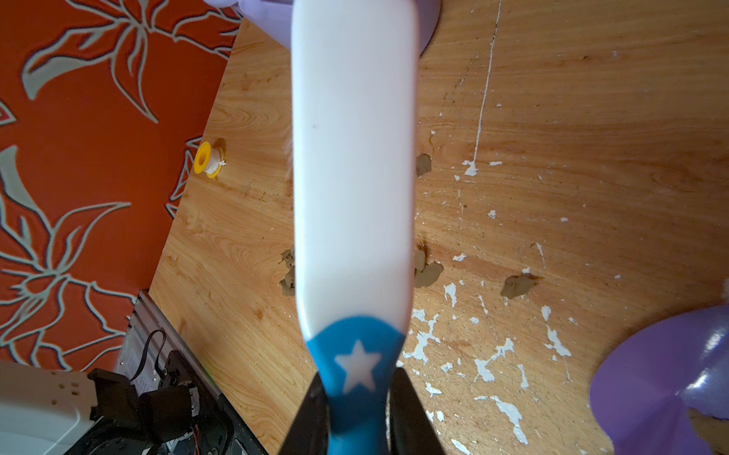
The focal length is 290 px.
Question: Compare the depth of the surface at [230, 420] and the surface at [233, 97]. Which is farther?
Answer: The surface at [233, 97]

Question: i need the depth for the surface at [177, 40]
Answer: 558 millimeters

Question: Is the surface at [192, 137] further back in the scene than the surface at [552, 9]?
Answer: Yes

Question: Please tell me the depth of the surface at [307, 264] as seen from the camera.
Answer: 66 millimeters

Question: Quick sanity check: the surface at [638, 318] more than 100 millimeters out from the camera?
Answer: Yes

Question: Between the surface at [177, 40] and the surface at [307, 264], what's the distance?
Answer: 705 millimeters

